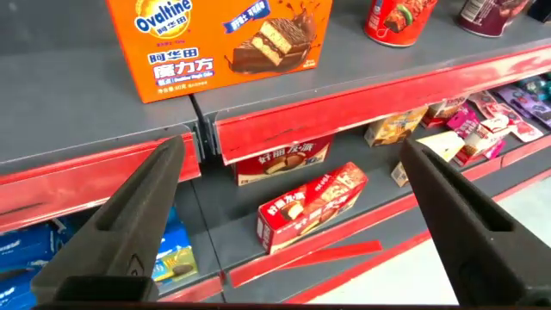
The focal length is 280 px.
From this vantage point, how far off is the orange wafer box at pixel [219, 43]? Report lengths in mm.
The orange wafer box at pixel [219, 43] sits about 231 mm away.
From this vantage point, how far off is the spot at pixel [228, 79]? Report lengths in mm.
The spot at pixel [228, 79] sits about 260 mm away.
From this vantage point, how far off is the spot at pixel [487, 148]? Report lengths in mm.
The spot at pixel [487, 148] sits about 836 mm away.
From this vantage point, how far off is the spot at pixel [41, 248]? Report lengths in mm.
The spot at pixel [41, 248] sits about 434 mm away.
